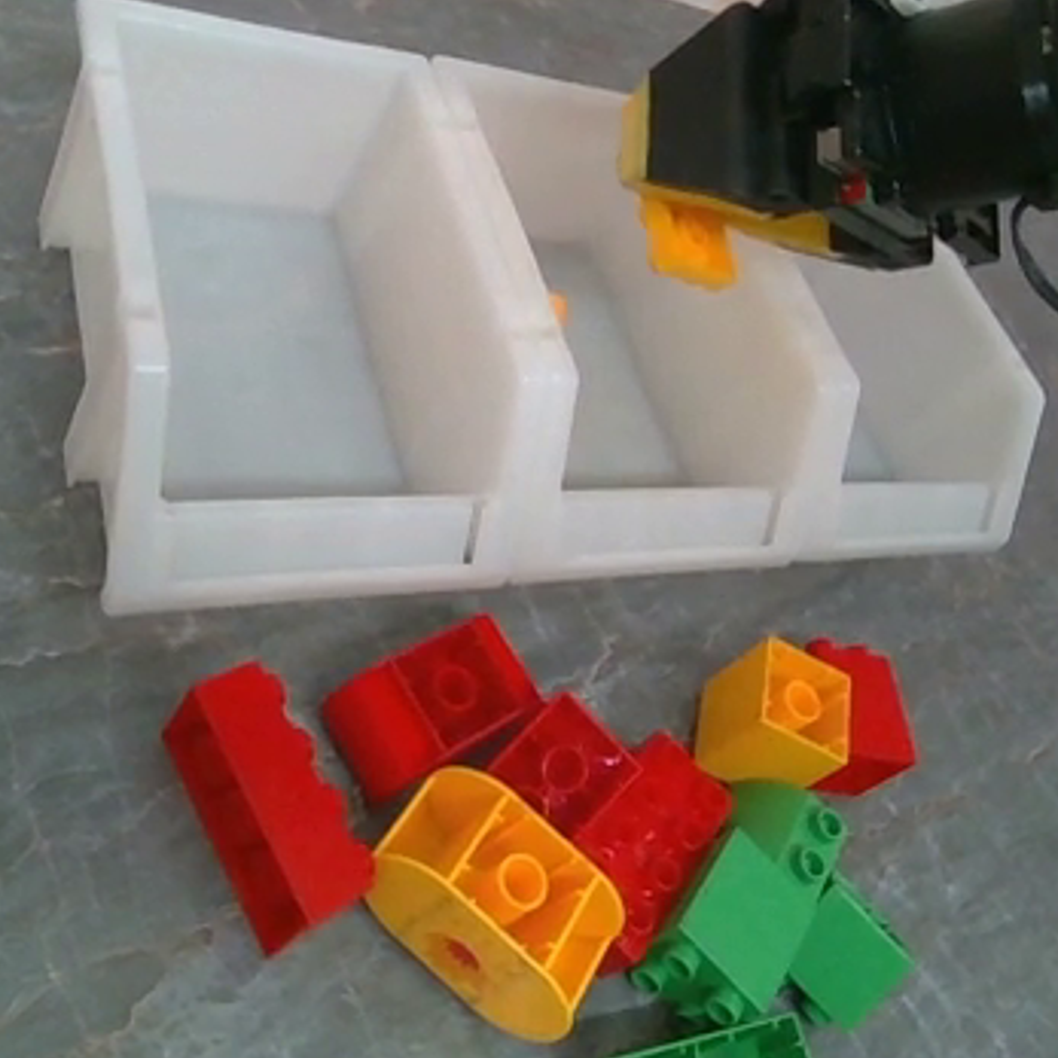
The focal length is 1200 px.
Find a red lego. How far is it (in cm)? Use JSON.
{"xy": [269, 809], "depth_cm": 28.6}
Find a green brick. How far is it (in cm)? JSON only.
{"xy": [852, 961], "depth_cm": 34.3}
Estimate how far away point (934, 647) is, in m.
0.478
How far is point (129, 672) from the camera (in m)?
0.323
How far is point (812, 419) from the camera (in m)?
0.414
